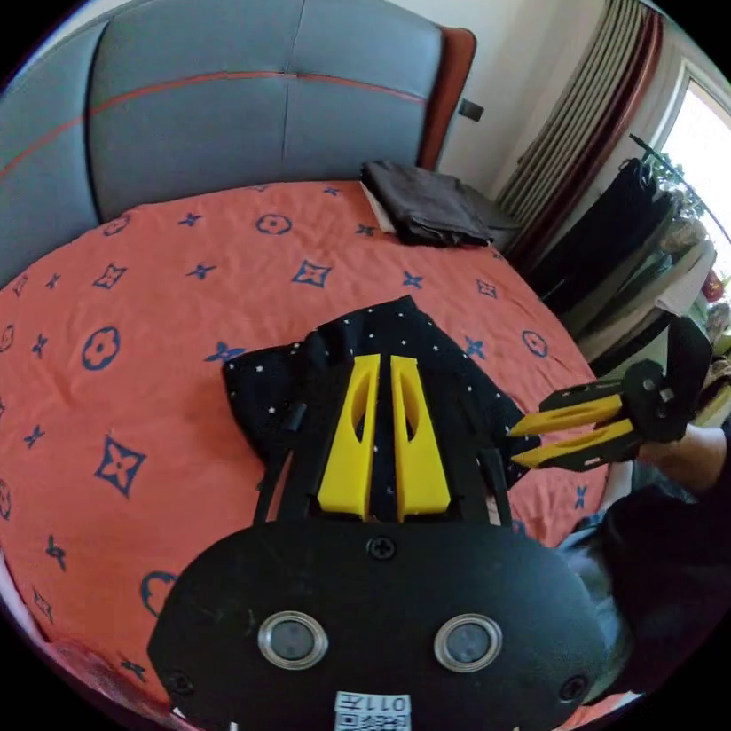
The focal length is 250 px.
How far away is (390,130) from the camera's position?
0.542m

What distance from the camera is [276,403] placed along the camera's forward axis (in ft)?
0.805

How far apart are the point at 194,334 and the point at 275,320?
0.114m

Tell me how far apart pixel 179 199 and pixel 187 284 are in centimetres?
32.5

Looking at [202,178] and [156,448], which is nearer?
[156,448]

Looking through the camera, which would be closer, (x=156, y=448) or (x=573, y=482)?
(x=156, y=448)

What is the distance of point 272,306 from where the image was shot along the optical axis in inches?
13.52

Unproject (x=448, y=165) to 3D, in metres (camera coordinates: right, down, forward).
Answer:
(0.422, -1.024, 0.986)

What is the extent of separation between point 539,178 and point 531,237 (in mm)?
355

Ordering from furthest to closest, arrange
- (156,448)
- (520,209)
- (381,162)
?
(520,209)
(381,162)
(156,448)

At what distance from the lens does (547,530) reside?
0.266 m

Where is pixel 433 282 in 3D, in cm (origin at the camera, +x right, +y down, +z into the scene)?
(13.4, -16.4, 46.6)

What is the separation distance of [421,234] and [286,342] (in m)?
0.383

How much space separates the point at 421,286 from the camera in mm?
451

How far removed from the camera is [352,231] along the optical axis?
49.0 cm

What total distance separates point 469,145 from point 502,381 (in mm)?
1323

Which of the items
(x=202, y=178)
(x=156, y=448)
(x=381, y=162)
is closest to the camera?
(x=156, y=448)

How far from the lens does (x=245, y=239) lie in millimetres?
399

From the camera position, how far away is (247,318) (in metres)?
0.322

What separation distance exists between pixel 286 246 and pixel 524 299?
22.03 inches

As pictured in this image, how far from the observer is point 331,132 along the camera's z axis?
47.9 cm

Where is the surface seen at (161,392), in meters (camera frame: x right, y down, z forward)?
(-0.241, 0.034, 0.236)
